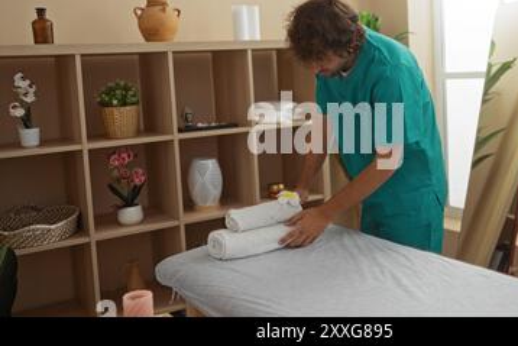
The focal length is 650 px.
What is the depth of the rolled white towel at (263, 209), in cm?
195.1
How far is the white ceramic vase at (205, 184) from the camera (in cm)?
283.5
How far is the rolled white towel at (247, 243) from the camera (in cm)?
182.6
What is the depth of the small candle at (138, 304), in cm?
148.6
